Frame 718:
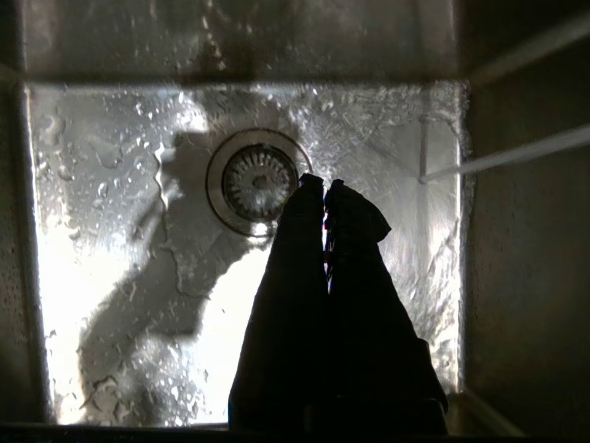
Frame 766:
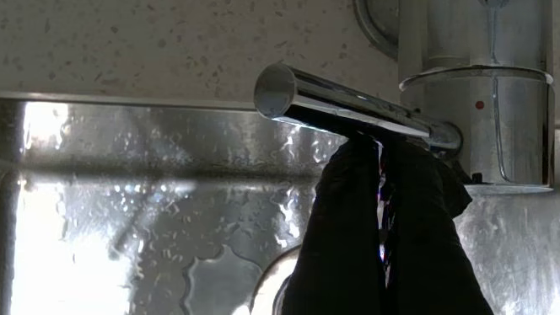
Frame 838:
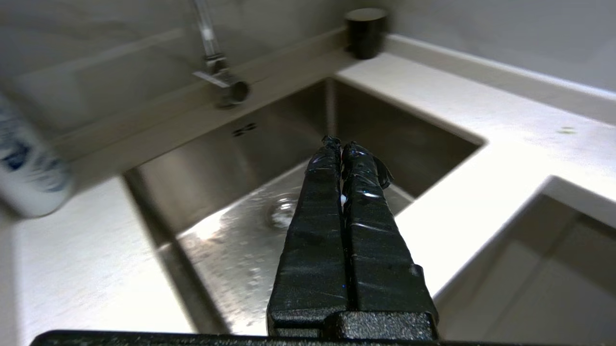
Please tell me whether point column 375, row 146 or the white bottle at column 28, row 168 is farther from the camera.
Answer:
point column 375, row 146
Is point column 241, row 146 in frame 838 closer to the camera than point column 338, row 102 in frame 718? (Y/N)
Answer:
N
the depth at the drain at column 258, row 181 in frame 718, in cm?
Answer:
44.1
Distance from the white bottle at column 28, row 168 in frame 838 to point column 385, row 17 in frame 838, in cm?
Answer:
75.5
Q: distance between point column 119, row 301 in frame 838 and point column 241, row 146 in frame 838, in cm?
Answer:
40.8
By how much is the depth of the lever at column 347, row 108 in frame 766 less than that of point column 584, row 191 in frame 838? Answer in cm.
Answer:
30.1
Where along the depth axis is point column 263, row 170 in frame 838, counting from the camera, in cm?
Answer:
77.9
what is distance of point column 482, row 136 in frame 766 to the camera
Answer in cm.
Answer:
14.9
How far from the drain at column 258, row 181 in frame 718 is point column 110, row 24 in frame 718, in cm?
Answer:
20.3
